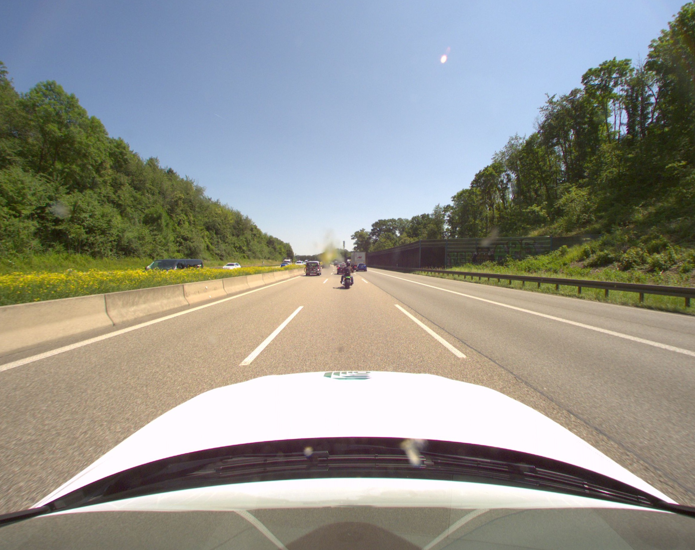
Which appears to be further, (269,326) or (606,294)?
(606,294)

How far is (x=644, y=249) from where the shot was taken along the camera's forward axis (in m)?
21.6

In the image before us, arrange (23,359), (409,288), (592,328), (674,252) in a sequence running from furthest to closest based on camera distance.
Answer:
(674,252), (409,288), (592,328), (23,359)

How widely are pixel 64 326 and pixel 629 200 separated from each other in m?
54.6

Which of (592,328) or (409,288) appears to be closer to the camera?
(592,328)

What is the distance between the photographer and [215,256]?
74360 mm

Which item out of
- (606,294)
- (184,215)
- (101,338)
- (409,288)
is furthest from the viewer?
(184,215)

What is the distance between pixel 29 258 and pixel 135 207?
3187cm

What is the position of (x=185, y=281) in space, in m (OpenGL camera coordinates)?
(-6.42, -0.25, -11.30)

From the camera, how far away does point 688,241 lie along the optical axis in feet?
67.3

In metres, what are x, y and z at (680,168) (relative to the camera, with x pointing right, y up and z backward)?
(34.86, 11.01, -30.19)

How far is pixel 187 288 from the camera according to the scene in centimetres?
1103

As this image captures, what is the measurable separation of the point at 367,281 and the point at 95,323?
61.0ft

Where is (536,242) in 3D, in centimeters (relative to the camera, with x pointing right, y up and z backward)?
(2142, 366, -3289)

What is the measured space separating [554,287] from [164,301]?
57.8 feet

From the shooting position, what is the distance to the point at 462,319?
25.1 feet

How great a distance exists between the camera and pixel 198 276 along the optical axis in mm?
12567

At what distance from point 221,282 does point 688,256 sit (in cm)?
2760

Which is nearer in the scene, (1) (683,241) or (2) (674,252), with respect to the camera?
(2) (674,252)

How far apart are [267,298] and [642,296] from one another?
14216mm

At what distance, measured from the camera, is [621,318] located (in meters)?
7.70

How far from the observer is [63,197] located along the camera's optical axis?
35.0 meters

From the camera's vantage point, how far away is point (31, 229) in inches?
1158
